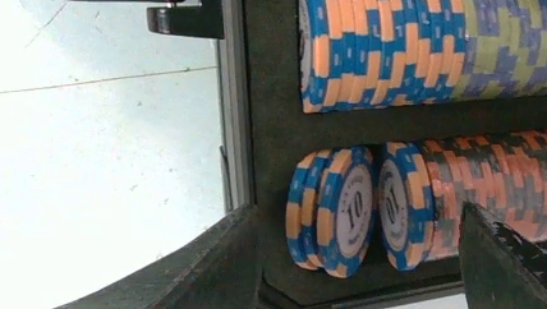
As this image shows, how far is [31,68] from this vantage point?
189 mm

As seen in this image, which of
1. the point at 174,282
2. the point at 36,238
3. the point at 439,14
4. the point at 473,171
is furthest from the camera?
the point at 36,238

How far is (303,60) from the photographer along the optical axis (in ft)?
0.48

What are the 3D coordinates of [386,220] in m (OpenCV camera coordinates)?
(0.034, 0.020, 0.163)

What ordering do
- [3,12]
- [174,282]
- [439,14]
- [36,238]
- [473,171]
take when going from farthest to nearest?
1. [36,238]
2. [3,12]
3. [473,171]
4. [439,14]
5. [174,282]

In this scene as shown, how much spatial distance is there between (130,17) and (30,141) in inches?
2.07

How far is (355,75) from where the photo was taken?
13.6 cm

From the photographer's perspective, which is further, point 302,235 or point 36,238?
point 36,238

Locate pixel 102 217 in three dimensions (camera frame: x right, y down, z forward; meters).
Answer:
(-0.059, 0.022, 0.206)

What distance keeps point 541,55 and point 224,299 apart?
10.4 centimetres

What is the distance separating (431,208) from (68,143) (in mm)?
123

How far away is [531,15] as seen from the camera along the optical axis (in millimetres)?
138

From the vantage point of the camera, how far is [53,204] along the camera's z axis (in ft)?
0.66

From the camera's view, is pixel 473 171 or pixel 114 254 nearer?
pixel 473 171

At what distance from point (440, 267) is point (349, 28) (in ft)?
0.29

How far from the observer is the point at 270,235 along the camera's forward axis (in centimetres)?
16.1

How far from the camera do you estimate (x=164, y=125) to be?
201 millimetres

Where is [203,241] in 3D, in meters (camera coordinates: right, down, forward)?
(-0.014, 0.018, 0.115)

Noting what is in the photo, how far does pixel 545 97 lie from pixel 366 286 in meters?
0.08

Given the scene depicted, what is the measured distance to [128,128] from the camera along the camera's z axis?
19.9 centimetres

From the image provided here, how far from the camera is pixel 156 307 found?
0.270ft

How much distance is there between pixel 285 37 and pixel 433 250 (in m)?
0.07

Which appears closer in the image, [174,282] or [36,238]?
[174,282]
